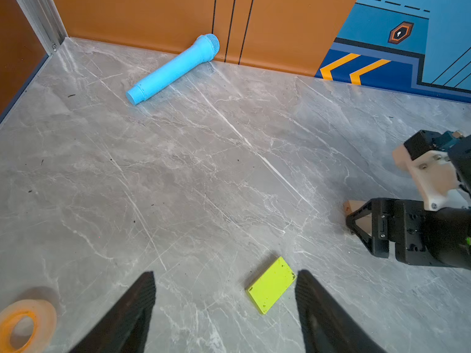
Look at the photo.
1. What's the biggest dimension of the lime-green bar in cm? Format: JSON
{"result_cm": 6.1}
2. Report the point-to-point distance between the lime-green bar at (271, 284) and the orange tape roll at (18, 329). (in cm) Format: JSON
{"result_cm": 27.0}
